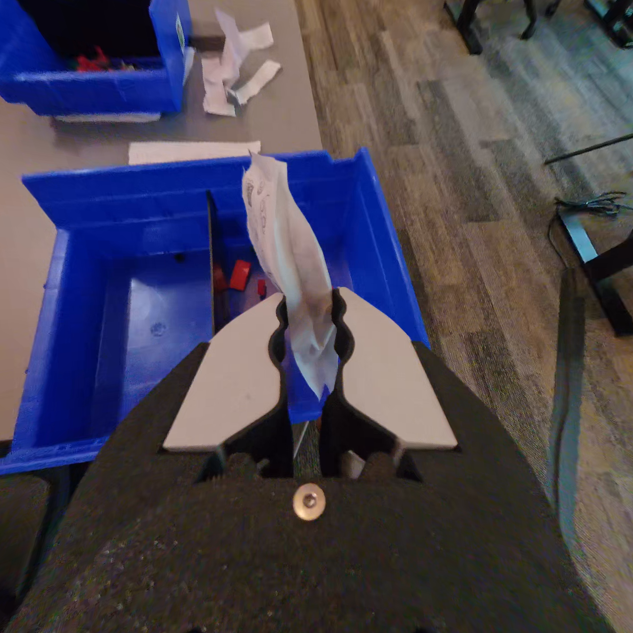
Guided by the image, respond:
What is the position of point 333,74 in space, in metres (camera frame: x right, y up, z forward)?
(0.094, 1.389, 1.542)

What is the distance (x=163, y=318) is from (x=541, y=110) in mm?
2188

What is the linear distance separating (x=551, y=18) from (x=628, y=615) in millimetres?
3134

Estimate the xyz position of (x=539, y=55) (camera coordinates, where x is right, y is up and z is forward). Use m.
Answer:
(1.383, 1.622, 1.683)

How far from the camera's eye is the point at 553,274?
3.740ft

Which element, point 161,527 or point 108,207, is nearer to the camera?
point 161,527

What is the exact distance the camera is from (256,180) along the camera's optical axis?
0.120 m

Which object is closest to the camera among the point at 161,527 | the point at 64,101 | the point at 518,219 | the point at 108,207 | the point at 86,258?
the point at 161,527

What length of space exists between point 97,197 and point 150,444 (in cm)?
26.1

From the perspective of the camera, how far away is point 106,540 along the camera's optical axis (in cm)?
4.8

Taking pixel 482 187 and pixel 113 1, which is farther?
pixel 482 187

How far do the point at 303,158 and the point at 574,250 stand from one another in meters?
1.491

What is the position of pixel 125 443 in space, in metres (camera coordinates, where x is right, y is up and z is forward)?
(-0.045, -0.030, 0.063)

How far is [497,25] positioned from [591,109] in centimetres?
86.9

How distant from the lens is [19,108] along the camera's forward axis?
37.3cm

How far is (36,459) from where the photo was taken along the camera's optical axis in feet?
0.495

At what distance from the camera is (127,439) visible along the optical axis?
0.210 feet

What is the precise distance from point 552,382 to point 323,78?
186.1 cm

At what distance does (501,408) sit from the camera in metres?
0.946

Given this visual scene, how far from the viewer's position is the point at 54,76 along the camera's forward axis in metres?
0.310

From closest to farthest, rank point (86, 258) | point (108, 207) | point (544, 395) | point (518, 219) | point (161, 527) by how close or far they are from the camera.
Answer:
point (161, 527) → point (108, 207) → point (86, 258) → point (544, 395) → point (518, 219)

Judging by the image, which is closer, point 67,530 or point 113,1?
point 67,530

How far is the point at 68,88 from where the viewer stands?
32.2 centimetres
